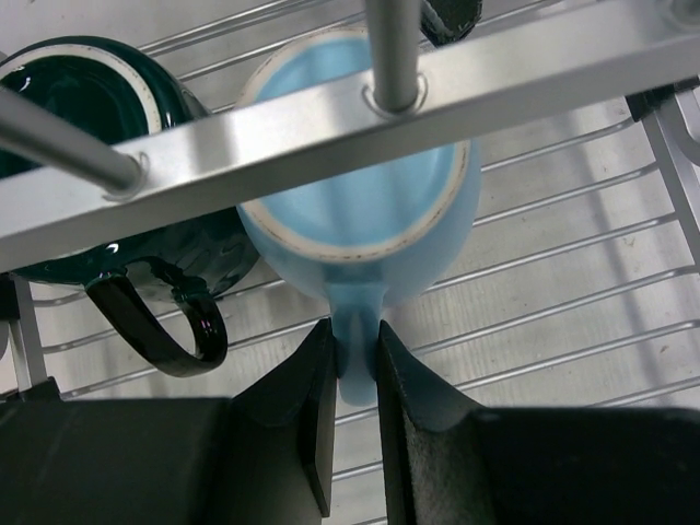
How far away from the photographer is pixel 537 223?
9.49 inches

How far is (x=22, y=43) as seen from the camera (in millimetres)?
289

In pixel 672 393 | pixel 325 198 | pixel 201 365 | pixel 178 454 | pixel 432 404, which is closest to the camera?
pixel 178 454

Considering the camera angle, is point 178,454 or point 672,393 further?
point 672,393

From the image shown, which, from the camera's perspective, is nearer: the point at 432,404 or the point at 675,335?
the point at 432,404

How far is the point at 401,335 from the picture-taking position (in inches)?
9.57

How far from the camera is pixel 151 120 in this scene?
0.423ft

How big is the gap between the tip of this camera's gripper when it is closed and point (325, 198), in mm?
49

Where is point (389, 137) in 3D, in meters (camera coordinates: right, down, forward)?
(0.003, -0.014, 0.044)

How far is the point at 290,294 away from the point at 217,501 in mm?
219

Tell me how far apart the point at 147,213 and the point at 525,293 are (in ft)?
0.73

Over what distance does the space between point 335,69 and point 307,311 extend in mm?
162

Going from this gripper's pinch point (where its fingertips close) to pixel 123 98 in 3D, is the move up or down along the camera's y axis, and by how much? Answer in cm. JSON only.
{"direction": "up", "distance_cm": 7.0}

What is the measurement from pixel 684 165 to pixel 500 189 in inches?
3.58

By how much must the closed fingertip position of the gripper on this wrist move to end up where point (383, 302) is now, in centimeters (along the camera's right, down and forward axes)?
(0.9, -0.8, -1.5)

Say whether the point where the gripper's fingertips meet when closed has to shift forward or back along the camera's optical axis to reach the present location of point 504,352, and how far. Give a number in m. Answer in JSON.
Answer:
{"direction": "forward", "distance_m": 0.087}

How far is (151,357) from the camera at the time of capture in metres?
0.15

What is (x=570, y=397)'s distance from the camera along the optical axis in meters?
0.23

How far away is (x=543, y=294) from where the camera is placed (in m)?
0.24

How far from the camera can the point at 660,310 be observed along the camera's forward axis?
0.23 m

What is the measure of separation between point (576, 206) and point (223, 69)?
0.23 meters

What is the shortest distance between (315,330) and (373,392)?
0.03 m

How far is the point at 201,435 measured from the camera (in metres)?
0.03

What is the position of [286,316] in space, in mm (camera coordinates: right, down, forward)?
(-42, 28, 251)

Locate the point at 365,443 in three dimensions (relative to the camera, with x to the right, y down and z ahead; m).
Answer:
(0.004, 0.097, 0.239)

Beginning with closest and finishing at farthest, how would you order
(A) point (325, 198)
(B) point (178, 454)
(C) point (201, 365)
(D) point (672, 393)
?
(B) point (178, 454), (A) point (325, 198), (C) point (201, 365), (D) point (672, 393)
